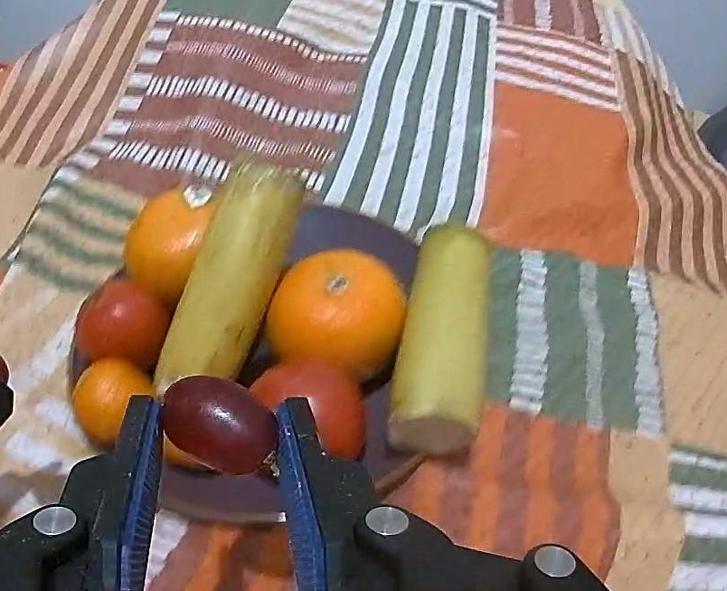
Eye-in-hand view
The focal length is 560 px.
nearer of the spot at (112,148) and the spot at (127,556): spot at (127,556)
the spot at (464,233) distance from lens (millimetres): 258
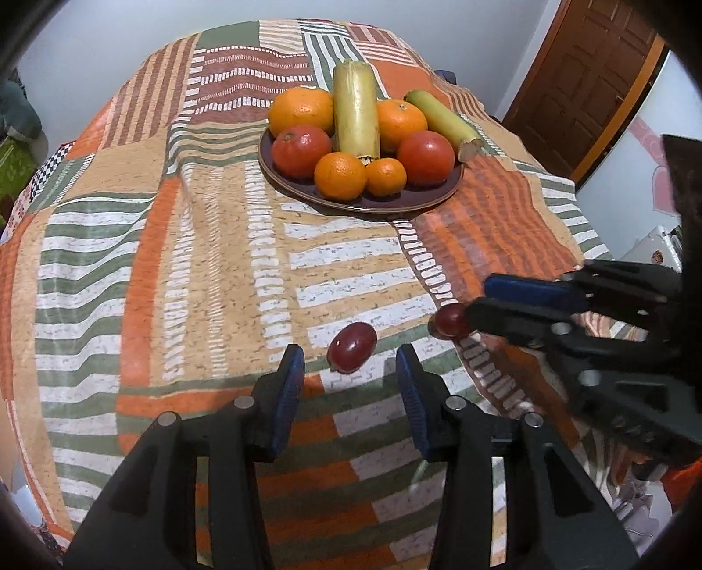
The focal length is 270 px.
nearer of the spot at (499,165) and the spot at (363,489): spot at (363,489)
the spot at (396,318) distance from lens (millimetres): 150
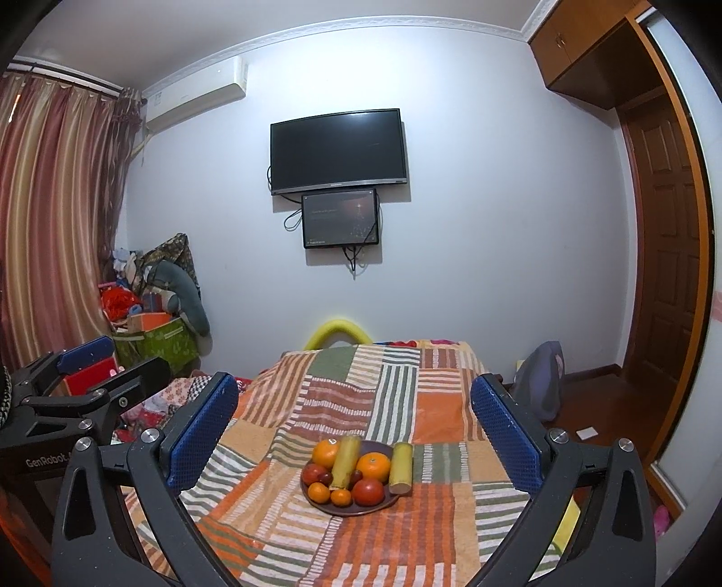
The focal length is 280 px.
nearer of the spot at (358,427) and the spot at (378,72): spot at (358,427)
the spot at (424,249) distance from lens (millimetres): 1427
